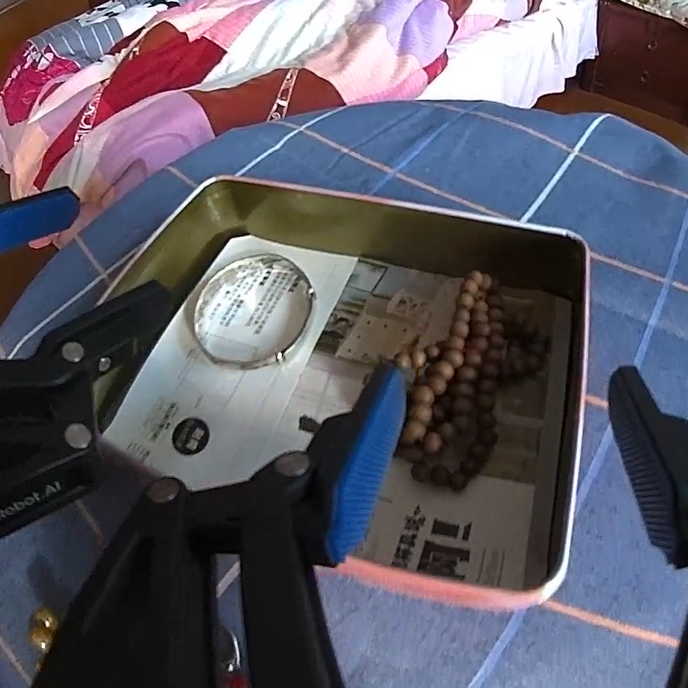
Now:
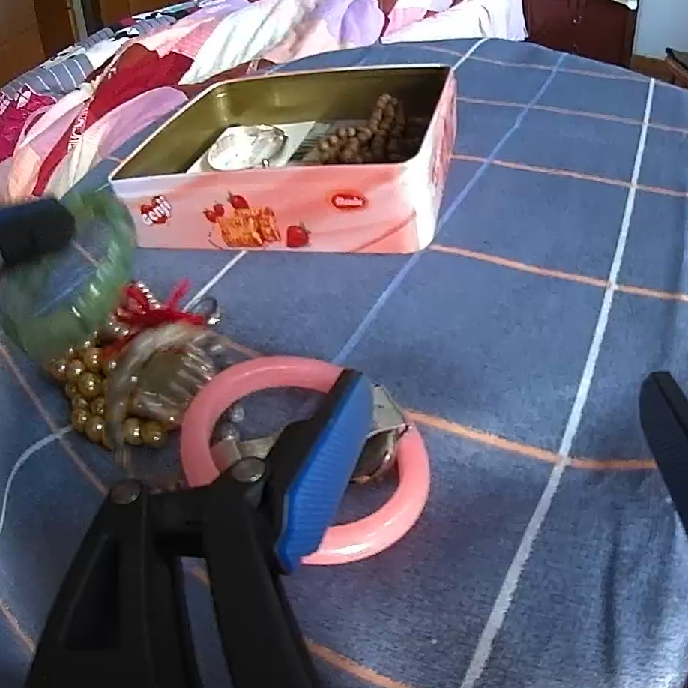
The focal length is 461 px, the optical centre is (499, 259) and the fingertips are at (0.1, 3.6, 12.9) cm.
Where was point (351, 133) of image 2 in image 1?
[421, 335]
